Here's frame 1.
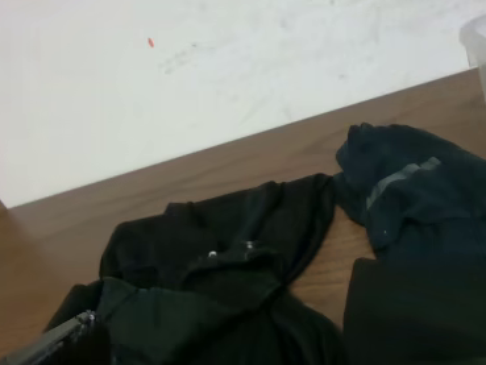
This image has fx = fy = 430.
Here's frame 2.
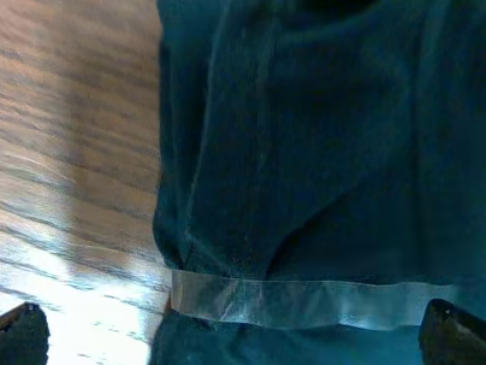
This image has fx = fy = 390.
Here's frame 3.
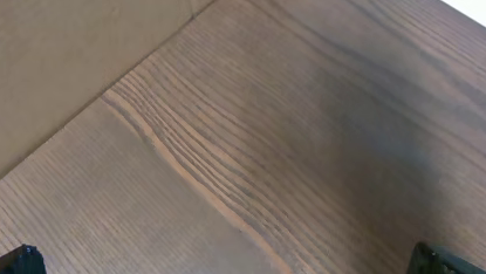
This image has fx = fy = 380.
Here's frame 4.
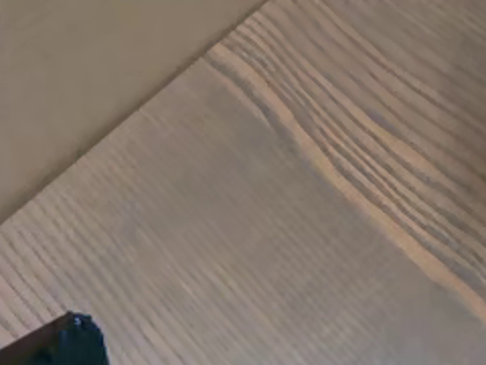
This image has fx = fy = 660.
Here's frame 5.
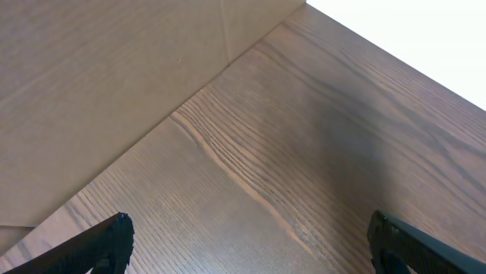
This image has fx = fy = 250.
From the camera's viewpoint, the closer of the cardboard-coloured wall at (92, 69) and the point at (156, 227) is the cardboard-coloured wall at (92, 69).
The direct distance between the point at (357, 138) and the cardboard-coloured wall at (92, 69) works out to 356 millimetres.
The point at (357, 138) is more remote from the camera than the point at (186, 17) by 80 millimetres.
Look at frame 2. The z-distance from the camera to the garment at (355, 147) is 117 millimetres.
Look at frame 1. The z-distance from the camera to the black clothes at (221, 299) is 281 millimetres.
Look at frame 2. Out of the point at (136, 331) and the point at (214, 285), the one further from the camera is the point at (136, 331).
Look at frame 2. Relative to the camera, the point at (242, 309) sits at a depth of 112 millimetres.
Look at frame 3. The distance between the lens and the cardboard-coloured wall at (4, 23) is 245 millimetres.
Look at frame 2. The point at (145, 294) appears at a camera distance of 137 millimetres.
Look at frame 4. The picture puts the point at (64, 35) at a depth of 325 millimetres.
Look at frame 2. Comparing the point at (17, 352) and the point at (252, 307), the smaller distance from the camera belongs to the point at (17, 352).
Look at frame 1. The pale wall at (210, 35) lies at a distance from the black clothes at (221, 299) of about 394 millimetres.
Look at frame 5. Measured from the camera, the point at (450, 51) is 359 millimetres away.
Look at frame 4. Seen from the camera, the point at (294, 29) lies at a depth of 394 millimetres.
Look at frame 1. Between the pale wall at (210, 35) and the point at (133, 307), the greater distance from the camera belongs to the pale wall at (210, 35).
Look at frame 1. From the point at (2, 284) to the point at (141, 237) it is 252 millimetres.
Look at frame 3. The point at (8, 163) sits 336 millimetres from the camera.
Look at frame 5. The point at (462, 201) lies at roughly 337 millimetres from the camera.
